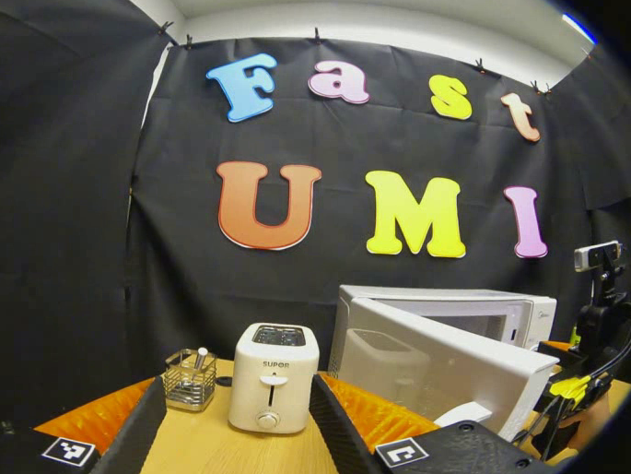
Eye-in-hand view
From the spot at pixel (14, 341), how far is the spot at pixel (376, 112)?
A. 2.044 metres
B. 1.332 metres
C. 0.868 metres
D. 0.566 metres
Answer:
B.
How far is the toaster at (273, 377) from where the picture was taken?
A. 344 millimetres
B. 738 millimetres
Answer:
A.
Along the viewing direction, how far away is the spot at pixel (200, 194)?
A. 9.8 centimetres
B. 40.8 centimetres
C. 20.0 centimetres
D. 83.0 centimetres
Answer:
D.
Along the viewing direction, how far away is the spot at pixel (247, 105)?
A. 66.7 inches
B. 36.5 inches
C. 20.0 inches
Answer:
B.
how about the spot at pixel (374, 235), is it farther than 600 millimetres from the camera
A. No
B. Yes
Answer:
B.
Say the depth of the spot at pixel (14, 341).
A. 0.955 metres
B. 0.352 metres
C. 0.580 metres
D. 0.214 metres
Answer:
B.
